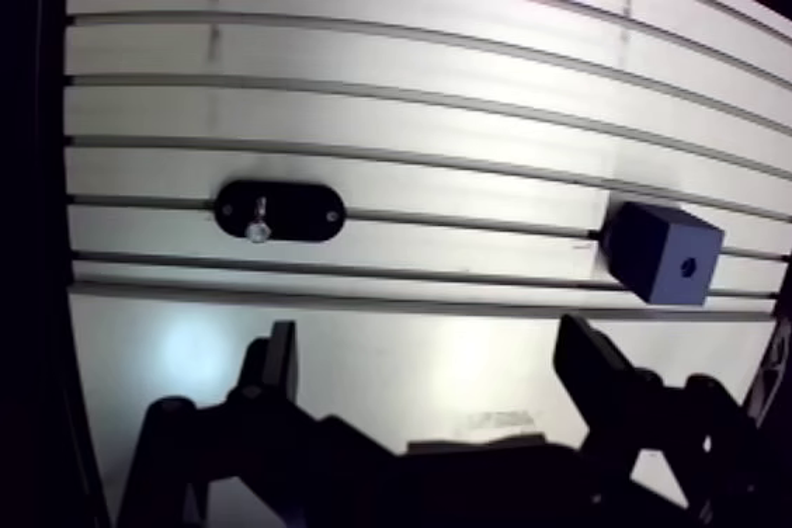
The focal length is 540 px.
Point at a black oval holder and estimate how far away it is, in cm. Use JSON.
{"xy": [281, 211], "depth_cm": 41.9}
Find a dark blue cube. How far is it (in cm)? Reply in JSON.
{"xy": [664, 253], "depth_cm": 39.3}
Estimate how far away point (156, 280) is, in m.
0.445
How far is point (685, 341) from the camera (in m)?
0.505
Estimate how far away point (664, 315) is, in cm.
49.6
